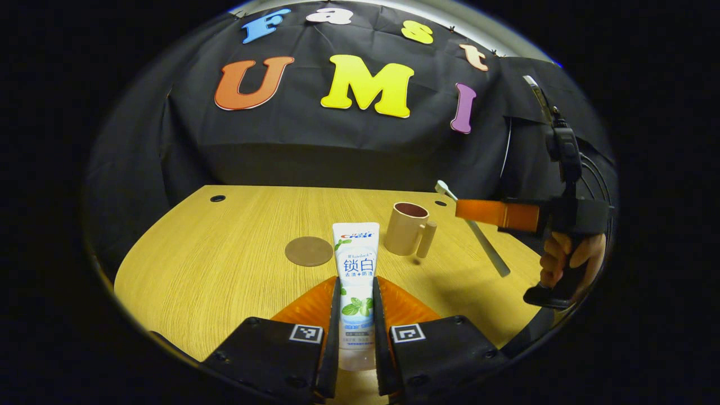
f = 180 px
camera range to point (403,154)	27 inches.
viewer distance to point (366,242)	5 inches.
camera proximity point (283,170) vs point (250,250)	Point (250,250).
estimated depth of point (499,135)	25 inches.
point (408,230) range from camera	12 inches.
